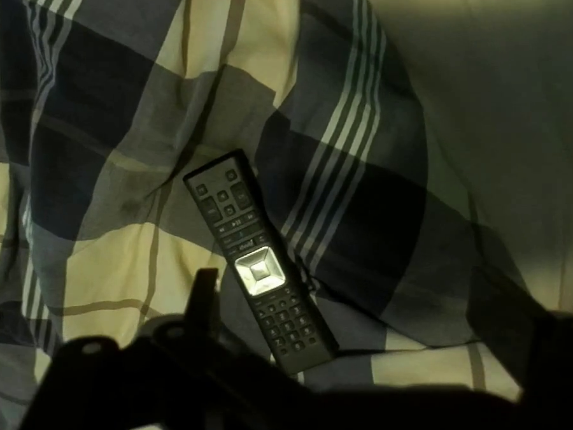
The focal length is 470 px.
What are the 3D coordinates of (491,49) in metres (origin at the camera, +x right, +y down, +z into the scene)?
(0.164, -0.133, 0.390)

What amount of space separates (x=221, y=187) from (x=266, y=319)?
0.365ft

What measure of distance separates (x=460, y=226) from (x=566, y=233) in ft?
0.43

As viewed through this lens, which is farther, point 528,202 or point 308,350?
point 528,202

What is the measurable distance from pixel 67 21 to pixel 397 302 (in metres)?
0.30

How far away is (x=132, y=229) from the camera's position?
38.3 cm

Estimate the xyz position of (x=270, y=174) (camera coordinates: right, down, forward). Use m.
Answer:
(-0.012, -0.029, 0.333)

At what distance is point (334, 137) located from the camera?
0.32m

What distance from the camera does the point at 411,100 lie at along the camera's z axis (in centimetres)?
37.9

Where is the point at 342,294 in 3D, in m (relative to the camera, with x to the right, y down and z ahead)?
(0.043, 0.062, 0.367)

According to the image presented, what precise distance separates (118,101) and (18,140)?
124 millimetres

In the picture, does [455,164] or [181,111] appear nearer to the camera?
[181,111]

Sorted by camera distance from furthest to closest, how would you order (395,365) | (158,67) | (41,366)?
(41,366)
(395,365)
(158,67)

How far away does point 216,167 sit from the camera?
0.36 m

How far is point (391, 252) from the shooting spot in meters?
0.34

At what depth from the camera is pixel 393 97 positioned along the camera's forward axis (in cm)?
36.0

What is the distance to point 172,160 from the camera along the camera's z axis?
33.4 cm

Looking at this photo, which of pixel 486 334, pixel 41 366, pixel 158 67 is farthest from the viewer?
pixel 41 366

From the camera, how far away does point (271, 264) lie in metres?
0.37

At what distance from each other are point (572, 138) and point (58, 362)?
1.452 ft

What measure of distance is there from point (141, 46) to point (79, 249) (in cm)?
16.3

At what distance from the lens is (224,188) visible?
35.9 cm

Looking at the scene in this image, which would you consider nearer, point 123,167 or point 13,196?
point 123,167
